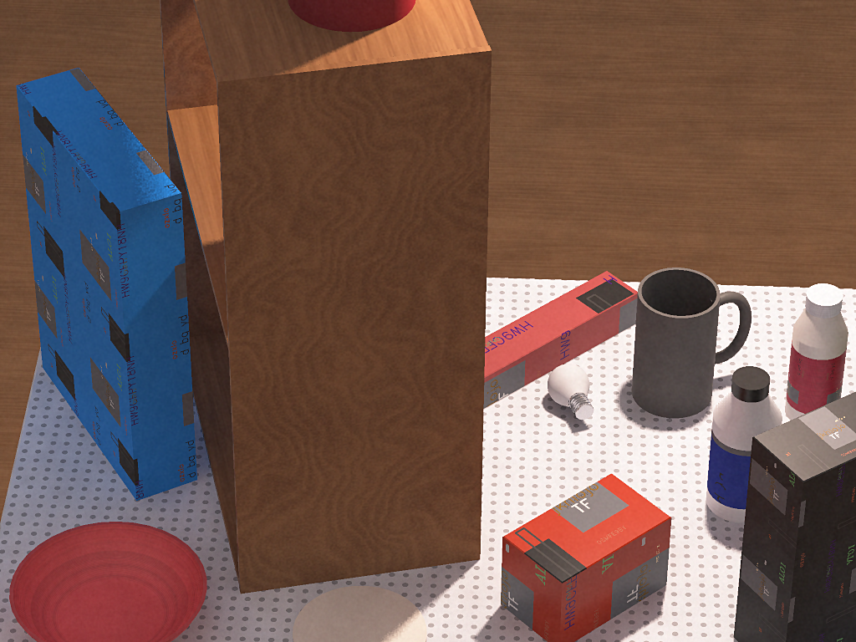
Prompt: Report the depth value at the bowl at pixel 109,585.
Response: 7.9 ft.

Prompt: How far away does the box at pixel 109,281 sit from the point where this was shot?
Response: 7.8 ft.

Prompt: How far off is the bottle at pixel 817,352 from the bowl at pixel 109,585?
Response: 2.0 ft.

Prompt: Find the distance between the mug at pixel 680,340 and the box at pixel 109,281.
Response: 1.6 ft.

